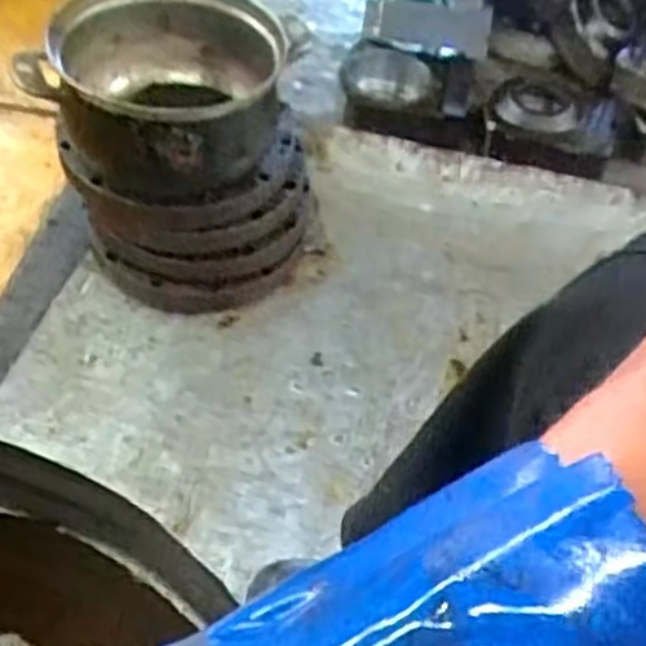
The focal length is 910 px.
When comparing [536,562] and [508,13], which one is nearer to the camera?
[536,562]

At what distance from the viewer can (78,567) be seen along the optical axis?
0.539 metres

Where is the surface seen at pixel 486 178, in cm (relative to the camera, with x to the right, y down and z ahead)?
(22.9, -20.1, 125.7)

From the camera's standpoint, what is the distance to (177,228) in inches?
40.15

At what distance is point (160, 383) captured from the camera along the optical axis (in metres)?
1.032

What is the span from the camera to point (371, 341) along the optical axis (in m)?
1.103

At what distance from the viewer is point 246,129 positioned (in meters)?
0.997

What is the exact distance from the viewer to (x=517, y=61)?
5.336 feet

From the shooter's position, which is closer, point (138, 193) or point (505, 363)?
point (505, 363)

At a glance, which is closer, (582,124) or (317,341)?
(317,341)

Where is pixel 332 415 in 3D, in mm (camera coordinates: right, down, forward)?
(11, 104, 1020)

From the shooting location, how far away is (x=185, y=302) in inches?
43.31

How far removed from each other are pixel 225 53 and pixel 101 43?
0.151m

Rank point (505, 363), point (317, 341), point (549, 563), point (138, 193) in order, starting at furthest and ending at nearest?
point (317, 341) → point (138, 193) → point (505, 363) → point (549, 563)

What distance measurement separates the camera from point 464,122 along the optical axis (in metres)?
1.417

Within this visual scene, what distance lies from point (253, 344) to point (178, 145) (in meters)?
0.259

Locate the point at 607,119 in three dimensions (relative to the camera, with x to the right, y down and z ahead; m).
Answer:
(0.441, -0.315, 1.380)

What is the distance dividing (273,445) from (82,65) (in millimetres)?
538

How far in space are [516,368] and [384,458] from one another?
590 mm

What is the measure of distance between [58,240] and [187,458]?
1.248ft

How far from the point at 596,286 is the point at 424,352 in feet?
2.333

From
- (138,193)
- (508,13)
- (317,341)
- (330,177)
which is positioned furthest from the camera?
(508,13)

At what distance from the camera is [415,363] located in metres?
1.094
